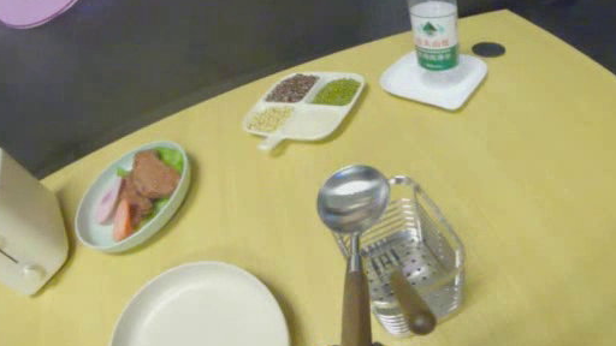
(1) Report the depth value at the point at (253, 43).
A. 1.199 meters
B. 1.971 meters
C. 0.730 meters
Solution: C
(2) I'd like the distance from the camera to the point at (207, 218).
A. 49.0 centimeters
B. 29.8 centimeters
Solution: A
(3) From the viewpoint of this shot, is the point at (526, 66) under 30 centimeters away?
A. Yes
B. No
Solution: B
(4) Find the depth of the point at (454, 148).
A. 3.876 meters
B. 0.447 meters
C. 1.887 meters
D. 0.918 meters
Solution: B
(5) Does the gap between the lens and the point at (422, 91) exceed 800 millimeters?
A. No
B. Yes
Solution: A
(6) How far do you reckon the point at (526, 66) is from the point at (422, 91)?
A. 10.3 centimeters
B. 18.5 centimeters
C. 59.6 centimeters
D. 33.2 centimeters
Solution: B
